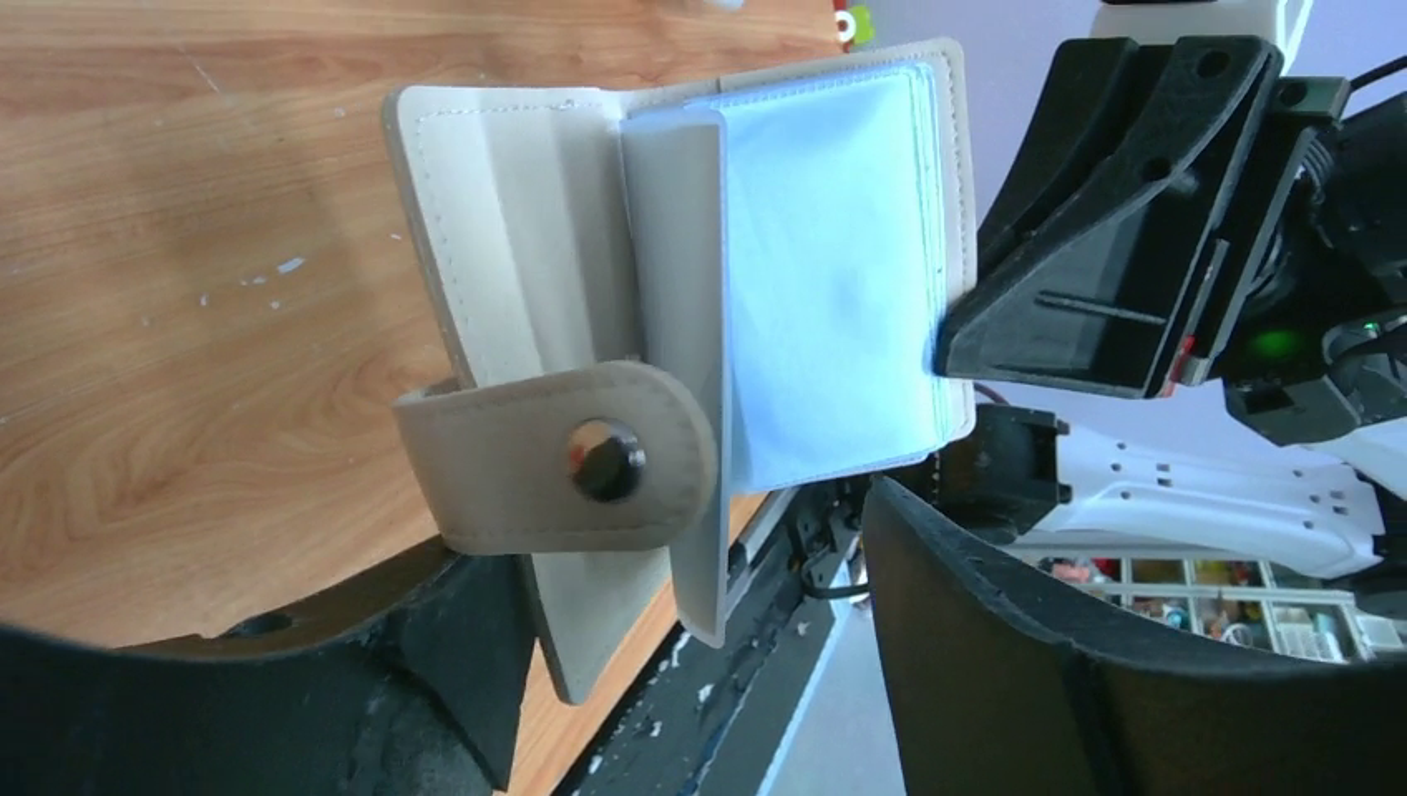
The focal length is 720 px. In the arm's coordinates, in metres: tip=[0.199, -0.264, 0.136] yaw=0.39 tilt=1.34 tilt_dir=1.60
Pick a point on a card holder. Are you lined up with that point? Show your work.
Card holder: at (505, 153)
Spot straight below the gripper: (355, 517)
Gap right in the picture ≈ -0.062 m, after correcting for the viewing angle (in raw pixels, the point is right of the landing spot)
Gap up in the picture ≈ 0.045 m
Picture right, in the arm's axes = (cos(yaw), sin(yaw)) = (cos(0.39), sin(0.39)) = (0.925, 0.380)
Picture up, in the arm's axes = (-sin(yaw), cos(yaw)) = (-0.380, 0.925)
Move = gap right × picture right + gap up × picture up = -0.062 × (0.925, 0.380) + 0.045 × (-0.380, 0.925) = (-0.074, 0.018) m
Target = tip + move = (0.199, -0.264) + (-0.074, 0.018) = (0.125, -0.246) m
Length of the move = √((-0.074)² + 0.018²) = 0.076 m
Lined up (within 0.02 m)? 0.076 ≥ 0.02, so no
